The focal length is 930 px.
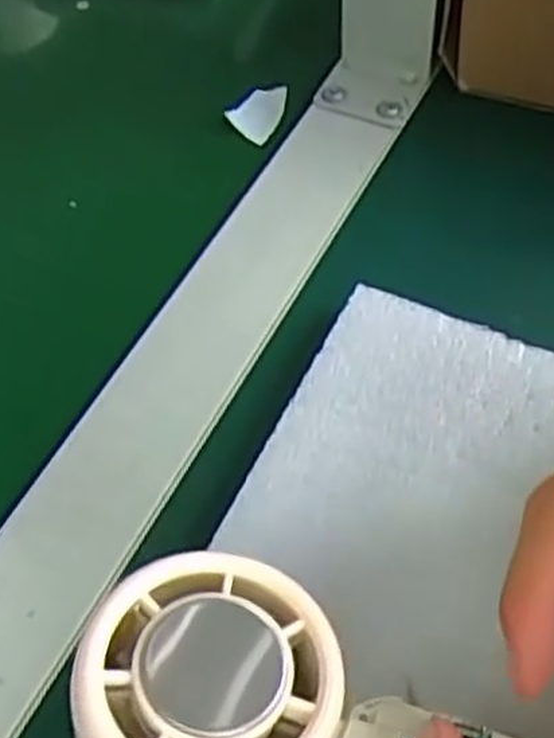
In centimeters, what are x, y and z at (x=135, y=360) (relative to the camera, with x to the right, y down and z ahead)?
(-4.8, -0.2, 32.2)

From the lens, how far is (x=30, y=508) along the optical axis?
288 mm

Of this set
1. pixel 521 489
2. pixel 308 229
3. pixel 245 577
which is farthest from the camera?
pixel 308 229

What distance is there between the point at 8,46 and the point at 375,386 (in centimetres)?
34.1

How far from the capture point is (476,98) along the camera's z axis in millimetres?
394

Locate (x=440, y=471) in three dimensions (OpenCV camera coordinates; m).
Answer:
(0.050, 0.031, 0.282)

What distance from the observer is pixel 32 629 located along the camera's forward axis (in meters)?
0.267

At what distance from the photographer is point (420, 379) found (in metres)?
0.299

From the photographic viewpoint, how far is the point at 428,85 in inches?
15.68

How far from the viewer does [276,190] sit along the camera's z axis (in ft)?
1.202

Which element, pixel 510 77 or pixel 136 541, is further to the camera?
pixel 510 77

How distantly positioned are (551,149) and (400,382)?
5.62 inches

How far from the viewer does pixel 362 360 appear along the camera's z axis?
30.3cm

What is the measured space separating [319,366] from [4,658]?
0.129 metres

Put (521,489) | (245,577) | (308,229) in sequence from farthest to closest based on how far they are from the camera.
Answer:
1. (308,229)
2. (521,489)
3. (245,577)

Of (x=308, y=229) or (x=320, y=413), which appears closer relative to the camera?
(x=320, y=413)

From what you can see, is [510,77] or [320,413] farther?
[510,77]

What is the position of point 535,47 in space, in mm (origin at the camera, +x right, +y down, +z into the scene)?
(102, -125, 370)

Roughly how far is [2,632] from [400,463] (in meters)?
0.126

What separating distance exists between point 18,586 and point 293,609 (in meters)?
0.107

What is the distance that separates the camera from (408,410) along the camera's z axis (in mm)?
293

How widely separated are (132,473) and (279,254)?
105mm

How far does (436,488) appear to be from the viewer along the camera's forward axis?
278mm
